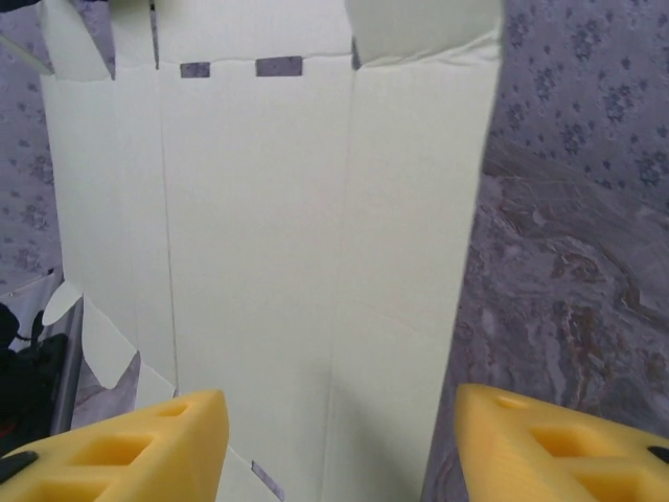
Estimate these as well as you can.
<question>What's the distance from my viewpoint to the surface at x=647, y=240? Tell me briefly.</question>
<answer>I'd estimate 44.3 centimeters.</answer>
<question>Can you measure the surface at x=298, y=198 to the surface at x=337, y=37? Tell me briefly.</question>
<answer>Looks like 3.9 centimeters.</answer>
<question>How far off is the surface at x=99, y=77 from whoever took this picture? Tell me briefly.</question>
<answer>Its depth is about 20.6 centimeters.</answer>
<question>How far does the camera sit from the surface at x=303, y=373? Tell me briefly.</question>
<answer>Roughly 12.0 centimeters.</answer>
<question>distance from camera to the surface at x=457, y=106? Tell me briefly.</question>
<answer>I'd estimate 7.0 centimeters.</answer>
<question>Between the surface at x=284, y=275 and the surface at x=337, y=37, which is nearer the lens? Tell me briefly.</question>
<answer>That's the surface at x=337, y=37.</answer>
